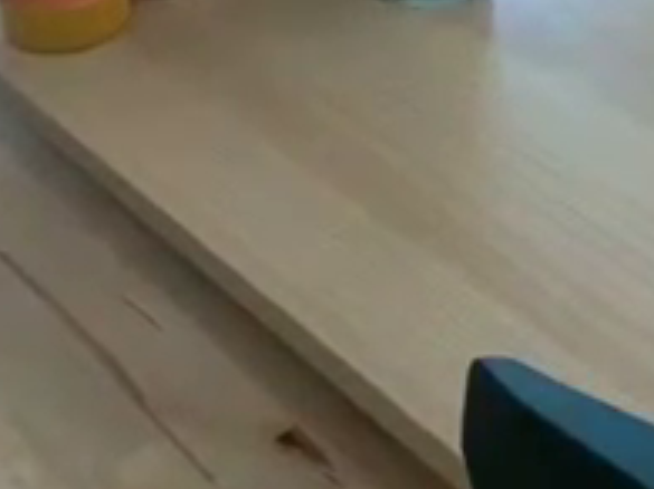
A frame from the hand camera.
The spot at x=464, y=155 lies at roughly 32.6 cm from the camera.
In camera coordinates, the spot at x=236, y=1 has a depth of 38.9 cm.
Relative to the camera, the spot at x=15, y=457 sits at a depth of 29.9 cm.
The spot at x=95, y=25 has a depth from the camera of 36.5 cm.
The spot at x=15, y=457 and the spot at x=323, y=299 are 9.9 cm apart.
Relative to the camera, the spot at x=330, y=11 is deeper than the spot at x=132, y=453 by 8.2 cm.
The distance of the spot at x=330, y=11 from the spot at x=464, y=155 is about 8.8 cm.
